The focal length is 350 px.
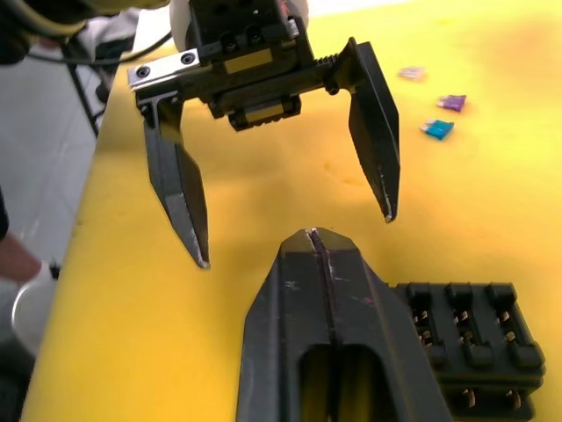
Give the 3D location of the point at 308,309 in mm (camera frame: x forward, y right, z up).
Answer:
(63, 5, -17)

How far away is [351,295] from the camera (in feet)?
0.216

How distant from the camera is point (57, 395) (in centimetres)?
14.8

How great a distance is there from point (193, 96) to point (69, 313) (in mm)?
123

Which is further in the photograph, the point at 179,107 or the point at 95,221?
the point at 95,221

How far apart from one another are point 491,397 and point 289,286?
10.0cm

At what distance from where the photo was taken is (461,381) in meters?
0.116

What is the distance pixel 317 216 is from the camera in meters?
0.198

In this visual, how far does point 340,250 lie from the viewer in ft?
0.261

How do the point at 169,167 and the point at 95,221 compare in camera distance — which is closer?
the point at 169,167

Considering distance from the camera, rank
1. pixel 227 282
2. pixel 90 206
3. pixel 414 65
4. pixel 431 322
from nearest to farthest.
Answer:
pixel 431 322
pixel 227 282
pixel 90 206
pixel 414 65

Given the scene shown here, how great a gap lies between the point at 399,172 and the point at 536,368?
80mm

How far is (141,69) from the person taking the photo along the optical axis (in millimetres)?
141

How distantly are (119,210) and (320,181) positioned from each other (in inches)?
4.99

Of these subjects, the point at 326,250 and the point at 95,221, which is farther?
the point at 95,221

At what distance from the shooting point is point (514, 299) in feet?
0.427

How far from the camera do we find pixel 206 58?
5.26 inches

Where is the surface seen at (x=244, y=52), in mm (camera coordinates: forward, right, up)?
(134, -14, 62)

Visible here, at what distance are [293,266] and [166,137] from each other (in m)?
0.096

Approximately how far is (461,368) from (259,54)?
13.6 cm

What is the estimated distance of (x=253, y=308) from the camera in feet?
0.219

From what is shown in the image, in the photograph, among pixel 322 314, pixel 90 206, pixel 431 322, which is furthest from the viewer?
pixel 90 206

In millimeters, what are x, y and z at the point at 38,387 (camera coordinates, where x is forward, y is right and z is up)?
(150, -105, -75)
